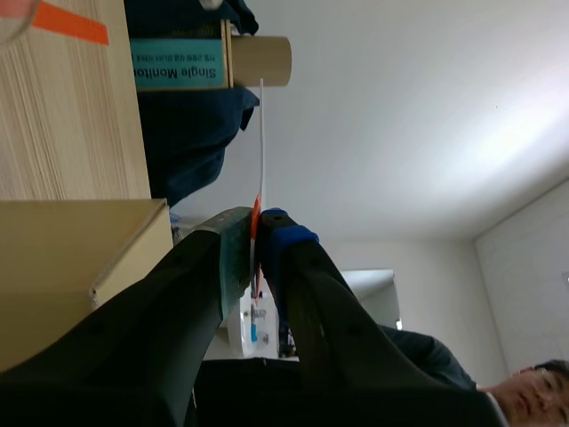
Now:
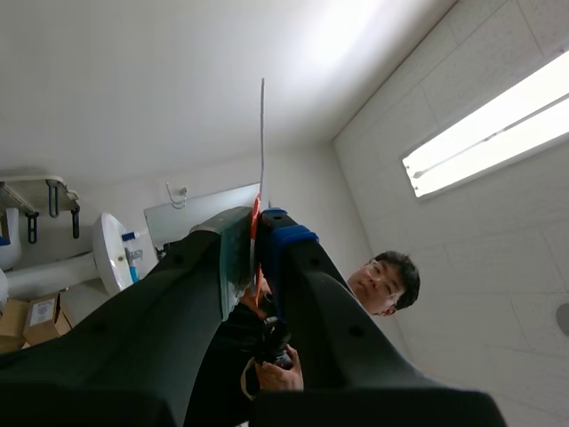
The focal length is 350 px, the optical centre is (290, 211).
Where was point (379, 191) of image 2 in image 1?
[528, 306]
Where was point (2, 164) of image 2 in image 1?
[181, 213]
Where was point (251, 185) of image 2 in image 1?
[379, 269]
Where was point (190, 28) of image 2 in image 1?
[365, 127]
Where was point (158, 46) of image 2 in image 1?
[333, 139]
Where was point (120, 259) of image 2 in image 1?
[245, 314]
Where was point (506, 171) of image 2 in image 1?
out of view
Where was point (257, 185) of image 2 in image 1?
[385, 271]
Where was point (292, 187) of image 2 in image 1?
[422, 280]
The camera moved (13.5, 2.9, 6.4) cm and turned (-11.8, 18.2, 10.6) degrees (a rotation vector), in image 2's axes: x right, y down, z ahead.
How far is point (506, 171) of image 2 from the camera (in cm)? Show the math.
In image 1: out of view, so can't triangulate
Estimated depth ≈ 154.0 cm
